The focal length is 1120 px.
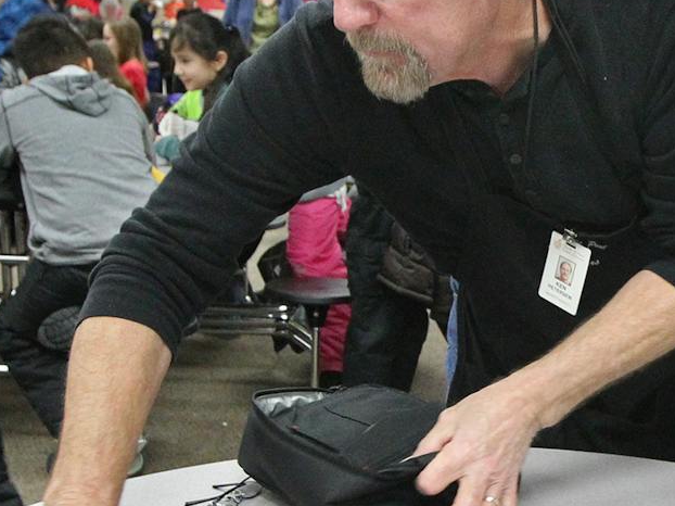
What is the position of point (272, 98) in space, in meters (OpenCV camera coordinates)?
(-0.08, -0.18, 1.35)

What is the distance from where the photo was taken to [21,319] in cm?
332

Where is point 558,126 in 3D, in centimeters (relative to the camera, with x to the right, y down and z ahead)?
(25, -14, 129)

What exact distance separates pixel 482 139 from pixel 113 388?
0.52 meters

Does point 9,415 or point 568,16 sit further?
point 9,415

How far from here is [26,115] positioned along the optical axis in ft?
11.2

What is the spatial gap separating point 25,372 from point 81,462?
2361 mm

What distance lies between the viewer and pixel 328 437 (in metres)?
1.14

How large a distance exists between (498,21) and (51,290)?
7.48 feet

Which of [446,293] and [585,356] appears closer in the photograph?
[585,356]

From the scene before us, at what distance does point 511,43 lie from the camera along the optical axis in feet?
4.28

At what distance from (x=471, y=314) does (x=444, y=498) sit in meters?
0.48

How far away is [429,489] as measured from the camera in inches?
41.0

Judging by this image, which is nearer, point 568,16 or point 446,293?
point 568,16

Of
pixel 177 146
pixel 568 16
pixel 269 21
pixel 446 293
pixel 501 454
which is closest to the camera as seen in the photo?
pixel 501 454

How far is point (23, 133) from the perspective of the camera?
135 inches

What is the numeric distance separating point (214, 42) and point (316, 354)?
5.23 ft

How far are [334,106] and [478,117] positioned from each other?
0.17m

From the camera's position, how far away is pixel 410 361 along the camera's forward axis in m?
3.66

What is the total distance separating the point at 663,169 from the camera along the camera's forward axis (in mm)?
1247

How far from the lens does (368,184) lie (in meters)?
1.43

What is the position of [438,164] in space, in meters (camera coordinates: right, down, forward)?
(0.12, -0.11, 1.38)

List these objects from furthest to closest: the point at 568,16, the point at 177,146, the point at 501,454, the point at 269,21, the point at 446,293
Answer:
the point at 269,21 > the point at 177,146 > the point at 446,293 > the point at 568,16 > the point at 501,454
